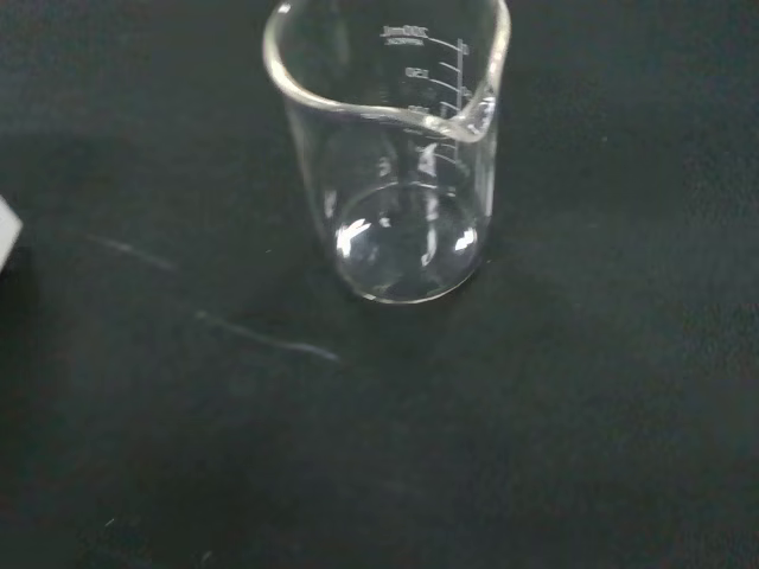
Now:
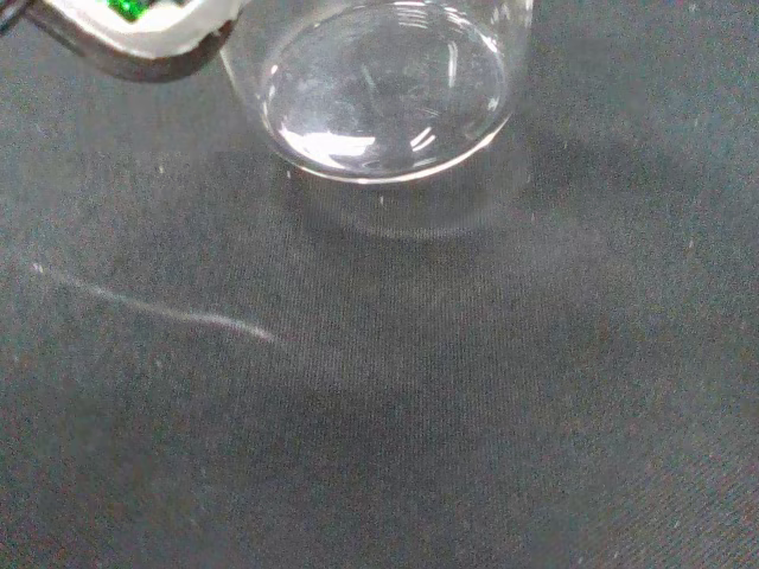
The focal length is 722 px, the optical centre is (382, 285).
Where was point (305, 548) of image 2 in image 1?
[359, 471]
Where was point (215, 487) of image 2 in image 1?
[311, 440]
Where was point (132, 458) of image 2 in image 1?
[266, 424]
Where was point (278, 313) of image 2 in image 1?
[341, 345]
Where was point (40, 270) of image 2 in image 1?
[204, 316]
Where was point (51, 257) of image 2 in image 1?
[209, 308]
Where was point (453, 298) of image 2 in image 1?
[440, 338]
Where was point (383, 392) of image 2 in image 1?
[400, 392]
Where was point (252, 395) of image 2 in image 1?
[328, 391]
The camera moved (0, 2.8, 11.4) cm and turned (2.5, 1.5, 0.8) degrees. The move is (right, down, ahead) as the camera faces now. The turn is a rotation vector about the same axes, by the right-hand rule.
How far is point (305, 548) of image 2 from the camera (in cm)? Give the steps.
Same point in image 1: (359, 471)
Lens distortion: small
Without the rotation = (359, 471) rotated by (-2.5, -1.5, -0.8) degrees = (343, 506)
Shift in y = 506 − 548 = -42 px
Pixels from centre = 506 − 285 = 221 px
Depth = (focal length × move down − pixels from centre × move ahead) ÷ shift = (722 × 2.8 − 221 × 11.4) ÷ (-42) = (2021.6 − 2519.4) ÷ (-42) = -497.8 ÷ (-42) = 11.9 cm
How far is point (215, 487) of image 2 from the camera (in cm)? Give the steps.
Same point in image 1: (311, 440)
Lens distortion: small
Without the rotation = (311, 440) rotated by (-2.5, -1.5, -0.8) degrees = (293, 475)
Shift in x = 293 − 215 = 78 px
Pixels from centre = 293 − 382 = -89 px
Depth = (focal length × move right − pixels from centre × move ahead) ÷ shift = (722 × 0 − (-89) × 11.4) ÷ 78 = (0 − (-1014.6)) ÷ 78 = 1014.6 ÷ 78 = 13.0 cm
